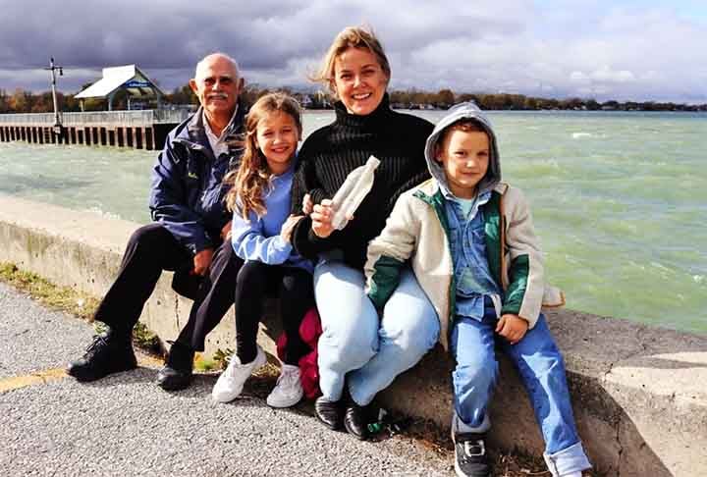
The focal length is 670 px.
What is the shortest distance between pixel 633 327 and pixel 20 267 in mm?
4113

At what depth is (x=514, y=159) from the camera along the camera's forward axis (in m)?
24.1

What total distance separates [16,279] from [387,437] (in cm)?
326

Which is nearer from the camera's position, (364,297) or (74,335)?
(364,297)

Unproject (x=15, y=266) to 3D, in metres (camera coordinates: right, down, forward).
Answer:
(-2.44, 0.20, 4.80)

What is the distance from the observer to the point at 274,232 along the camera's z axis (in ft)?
9.58

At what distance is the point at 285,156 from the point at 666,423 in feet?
6.00

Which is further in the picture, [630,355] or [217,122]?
[217,122]

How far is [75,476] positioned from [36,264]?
8.87ft

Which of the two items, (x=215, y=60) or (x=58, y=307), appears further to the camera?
(x=58, y=307)

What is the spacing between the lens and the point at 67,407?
2.76 m

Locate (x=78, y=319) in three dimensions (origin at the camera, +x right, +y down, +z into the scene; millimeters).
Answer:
(-1612, 474, 3900)

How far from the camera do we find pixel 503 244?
2457 mm

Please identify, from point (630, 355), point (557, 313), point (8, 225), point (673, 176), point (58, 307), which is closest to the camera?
point (630, 355)

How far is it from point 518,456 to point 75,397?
186 cm

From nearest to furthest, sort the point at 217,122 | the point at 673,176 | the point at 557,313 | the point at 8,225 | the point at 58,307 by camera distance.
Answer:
the point at 557,313 < the point at 217,122 < the point at 58,307 < the point at 8,225 < the point at 673,176

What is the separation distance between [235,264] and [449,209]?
97 centimetres

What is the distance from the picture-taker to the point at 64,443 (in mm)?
2484

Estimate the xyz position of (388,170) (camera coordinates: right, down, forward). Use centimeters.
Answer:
(14, -28, 272)

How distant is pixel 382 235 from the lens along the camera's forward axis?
2549 millimetres

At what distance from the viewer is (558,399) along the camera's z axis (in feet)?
7.06

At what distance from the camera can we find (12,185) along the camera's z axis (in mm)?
22547

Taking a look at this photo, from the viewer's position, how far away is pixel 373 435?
8.31 feet
